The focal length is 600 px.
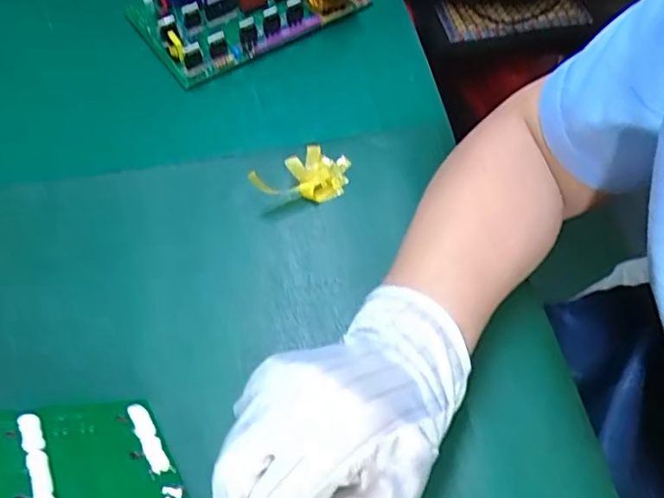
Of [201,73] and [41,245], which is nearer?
[41,245]

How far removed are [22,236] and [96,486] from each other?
22.3cm

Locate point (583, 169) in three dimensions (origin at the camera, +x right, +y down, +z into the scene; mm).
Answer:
(150, -47, 356)

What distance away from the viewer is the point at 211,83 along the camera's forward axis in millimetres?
498

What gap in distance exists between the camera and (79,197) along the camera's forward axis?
1.400ft

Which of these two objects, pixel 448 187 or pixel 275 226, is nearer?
pixel 448 187

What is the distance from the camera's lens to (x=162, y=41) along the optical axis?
1.675 ft

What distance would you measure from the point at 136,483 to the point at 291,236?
19.3 cm

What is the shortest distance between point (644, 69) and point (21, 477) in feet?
1.149

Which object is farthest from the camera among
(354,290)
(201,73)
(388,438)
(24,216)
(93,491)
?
(201,73)

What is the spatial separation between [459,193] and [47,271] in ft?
0.910

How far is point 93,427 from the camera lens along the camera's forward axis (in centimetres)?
29.3

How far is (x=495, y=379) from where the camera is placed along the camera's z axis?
344mm

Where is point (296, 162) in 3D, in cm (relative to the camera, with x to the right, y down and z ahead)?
(-2.5, -6.2, 42.9)

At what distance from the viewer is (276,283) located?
1.291ft

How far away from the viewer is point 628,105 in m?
0.309

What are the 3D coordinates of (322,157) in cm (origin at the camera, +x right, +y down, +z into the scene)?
(-0.7, -6.8, 44.5)

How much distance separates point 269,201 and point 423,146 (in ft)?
0.424

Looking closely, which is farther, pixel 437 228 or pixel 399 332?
pixel 437 228

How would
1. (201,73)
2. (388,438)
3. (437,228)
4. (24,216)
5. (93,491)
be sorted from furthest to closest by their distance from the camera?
(201,73)
(24,216)
(437,228)
(93,491)
(388,438)

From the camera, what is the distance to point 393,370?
251 mm

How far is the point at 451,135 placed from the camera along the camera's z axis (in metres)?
0.480

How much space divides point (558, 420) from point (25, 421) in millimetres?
280
